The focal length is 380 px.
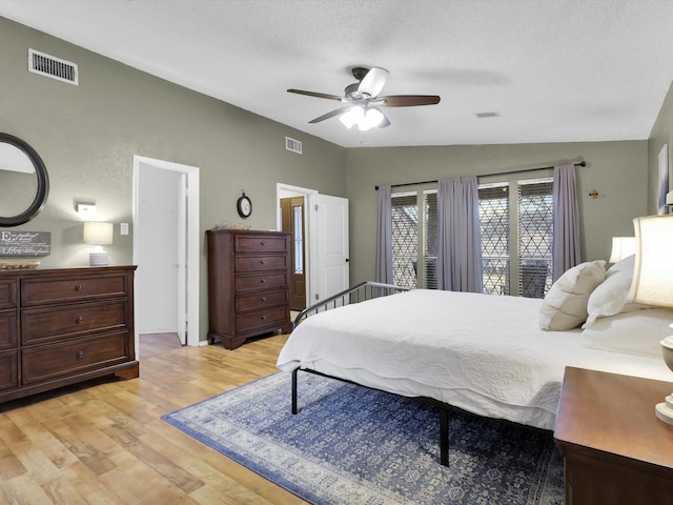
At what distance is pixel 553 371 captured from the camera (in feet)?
5.24

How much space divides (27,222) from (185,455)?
230cm

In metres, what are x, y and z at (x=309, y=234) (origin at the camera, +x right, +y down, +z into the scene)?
(-0.42, -0.29, 5.84)

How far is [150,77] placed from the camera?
12.3ft

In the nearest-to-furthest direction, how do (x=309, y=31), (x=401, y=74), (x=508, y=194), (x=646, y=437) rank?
(x=646, y=437)
(x=309, y=31)
(x=401, y=74)
(x=508, y=194)

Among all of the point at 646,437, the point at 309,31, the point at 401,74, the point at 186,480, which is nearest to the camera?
the point at 646,437

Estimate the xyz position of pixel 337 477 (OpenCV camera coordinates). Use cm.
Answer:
(0, 109, 182)

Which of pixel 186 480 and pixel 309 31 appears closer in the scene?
pixel 186 480

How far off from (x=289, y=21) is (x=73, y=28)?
182 cm

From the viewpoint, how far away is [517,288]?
5.06m

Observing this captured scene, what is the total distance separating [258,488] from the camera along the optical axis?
1.76 m

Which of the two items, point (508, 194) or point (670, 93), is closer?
point (670, 93)

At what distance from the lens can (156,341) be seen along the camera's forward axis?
449 cm

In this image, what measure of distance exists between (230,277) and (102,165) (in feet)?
5.23

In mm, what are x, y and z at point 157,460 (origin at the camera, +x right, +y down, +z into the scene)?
(-948, 1099, 1987)

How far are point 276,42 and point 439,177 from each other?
3424 millimetres

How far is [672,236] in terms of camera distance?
41.1 inches

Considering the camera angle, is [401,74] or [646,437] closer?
[646,437]

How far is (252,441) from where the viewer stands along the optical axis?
216 centimetres

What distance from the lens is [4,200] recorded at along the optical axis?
2865 mm

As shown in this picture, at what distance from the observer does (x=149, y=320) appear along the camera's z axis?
4.89 m

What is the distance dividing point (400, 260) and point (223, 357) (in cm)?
323

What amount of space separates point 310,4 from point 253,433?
104 inches
